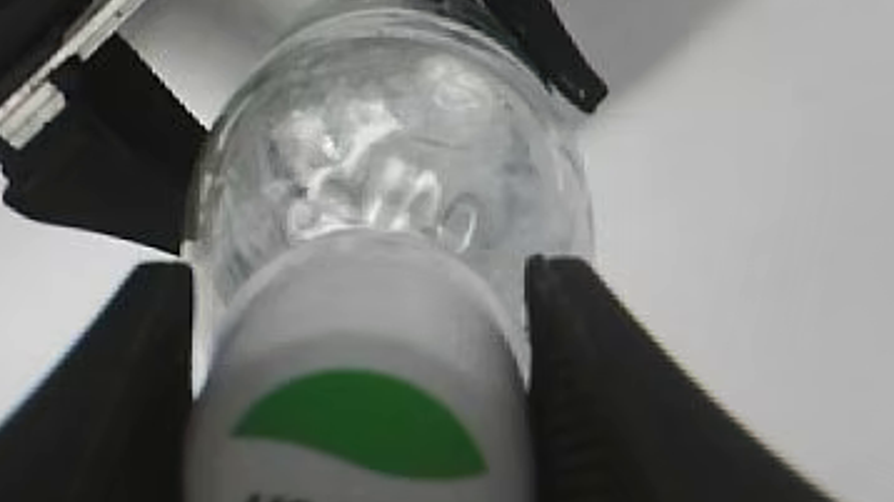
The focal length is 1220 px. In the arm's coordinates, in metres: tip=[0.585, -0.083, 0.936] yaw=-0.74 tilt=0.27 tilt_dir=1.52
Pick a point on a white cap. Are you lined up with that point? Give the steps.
White cap: at (360, 480)
Spot straight below the gripper: (363, 360)
Offset right in the image ≈ 0.002 m
Offset up in the image ≈ -0.004 m
Image right, in the arm's axes = (cos(yaw), sin(yaw)) = (cos(-0.74), sin(-0.74)) = (0.738, -0.674)
Image up, in the arm's axes = (-sin(yaw), cos(yaw)) = (0.674, 0.738)
Move = offset right · image right + offset up · image up = 0.002 · (0.738, -0.674) + (-0.004) · (0.674, 0.738) = (-0.001, -0.004) m
Goal = tip + move = (0.585, -0.083) + (-0.001, -0.004) = (0.584, -0.087) m
Distance to move = √((-0.001)² + (-0.004)²) = 0.004 m
Lined up (within 0.02 m)? 0.004 < 0.02, so yes
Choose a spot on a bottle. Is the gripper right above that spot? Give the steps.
Bottle: at (388, 173)
Spot straight below the gripper: (363, 360)
Offset right in the image ≈ -0.003 m
Offset up in the image ≈ 0.009 m
Image right, in the arm's axes = (cos(yaw), sin(yaw)) = (cos(-0.74), sin(-0.74)) = (0.738, -0.674)
Image up, in the arm's axes = (-sin(yaw), cos(yaw)) = (0.674, 0.738)
Move = offset right · image right + offset up · image up = -0.003 · (0.738, -0.674) + 0.009 · (0.674, 0.738) = (0.004, 0.009) m
Goal = tip + move = (0.585, -0.083) + (0.004, 0.009) = (0.589, -0.074) m
Distance to move = √(0.004² + 0.009²) = 0.010 m
Lined up (within 0.02 m)? 0.010 < 0.02, so yes
